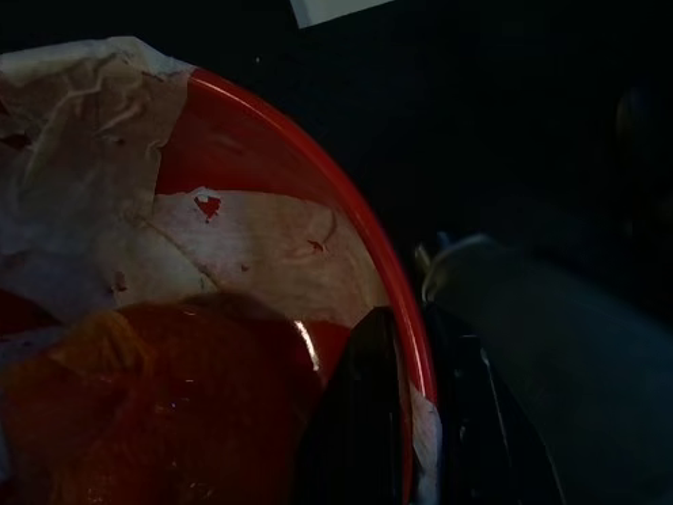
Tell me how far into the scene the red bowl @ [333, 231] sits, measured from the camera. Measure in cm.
12.4 cm.
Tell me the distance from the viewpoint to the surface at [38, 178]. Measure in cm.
12.1 cm.
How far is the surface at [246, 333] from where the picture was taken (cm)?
12.7 cm.
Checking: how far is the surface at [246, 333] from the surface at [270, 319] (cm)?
1.9 cm.
